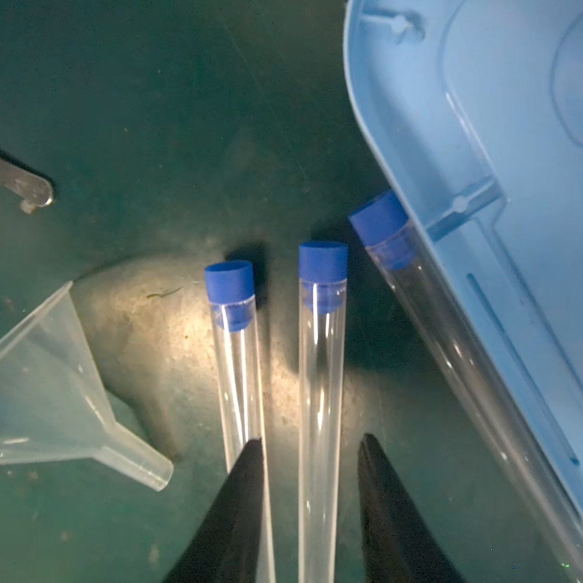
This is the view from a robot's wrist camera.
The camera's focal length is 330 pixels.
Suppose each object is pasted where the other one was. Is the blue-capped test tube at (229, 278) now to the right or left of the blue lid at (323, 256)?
Right.
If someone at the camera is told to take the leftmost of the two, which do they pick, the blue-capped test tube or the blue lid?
The blue-capped test tube.
